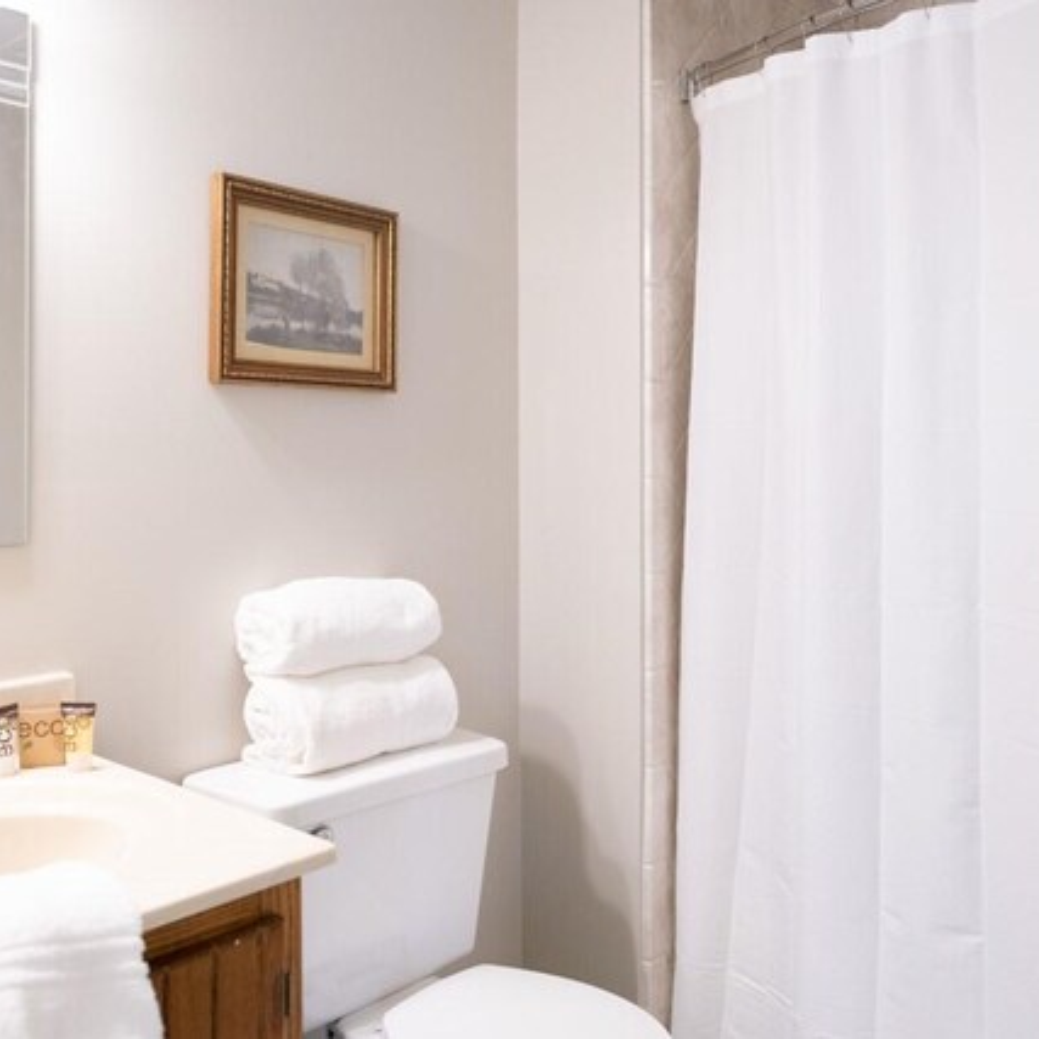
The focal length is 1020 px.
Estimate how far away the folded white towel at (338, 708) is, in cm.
148.1
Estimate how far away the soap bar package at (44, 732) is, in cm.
131.5
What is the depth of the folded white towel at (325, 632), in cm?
151.3
